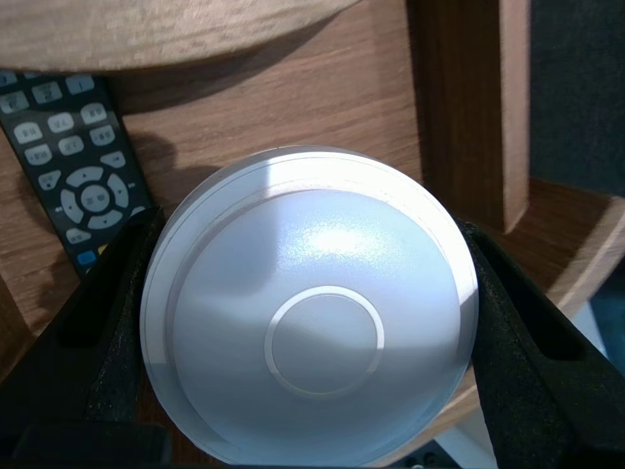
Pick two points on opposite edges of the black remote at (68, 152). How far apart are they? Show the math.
Actual size ≈ 4.8 cm
Endpoints: (26, 175), (121, 125)
Size in the image = √((121 - 26)² + (175 - 125)²) = 107 px
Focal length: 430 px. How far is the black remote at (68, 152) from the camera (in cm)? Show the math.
Depth = focal length · actual size / size in the image = 430 · 4.8 / 107 = 19.3 cm
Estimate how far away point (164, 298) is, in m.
0.086
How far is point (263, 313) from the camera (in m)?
0.086
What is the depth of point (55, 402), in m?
0.064
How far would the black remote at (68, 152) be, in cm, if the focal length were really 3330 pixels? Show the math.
Depth = focal length · actual size / size in the image = 3330 · 4.8 / 107 = 149.4 cm
